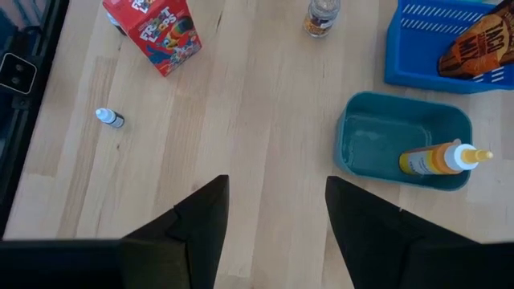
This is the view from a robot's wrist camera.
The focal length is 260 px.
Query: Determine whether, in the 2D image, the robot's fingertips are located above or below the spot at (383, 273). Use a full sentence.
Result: The robot's fingertips appear above the spot at (383, 273) in the 2D image.
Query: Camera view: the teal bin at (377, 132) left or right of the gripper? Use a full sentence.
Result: For alignment with the teal bin, the direction of travel is right.
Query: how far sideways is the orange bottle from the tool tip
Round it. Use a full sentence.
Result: The horizontal offset in the image from the tool tip to the orange bottle is 8 inches to the right.
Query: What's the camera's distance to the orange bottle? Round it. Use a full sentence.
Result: The depth of the orange bottle is 11 inches.
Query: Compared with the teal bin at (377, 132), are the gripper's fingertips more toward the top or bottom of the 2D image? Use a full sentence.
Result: The gripper's fingertips are closer to the bottom edge than the teal bin at (377, 132).
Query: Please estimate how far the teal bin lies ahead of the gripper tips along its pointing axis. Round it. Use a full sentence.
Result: The forward offset of the teal bin from the gripper's fingertips along the gripper's pointing direction is 10 inches.
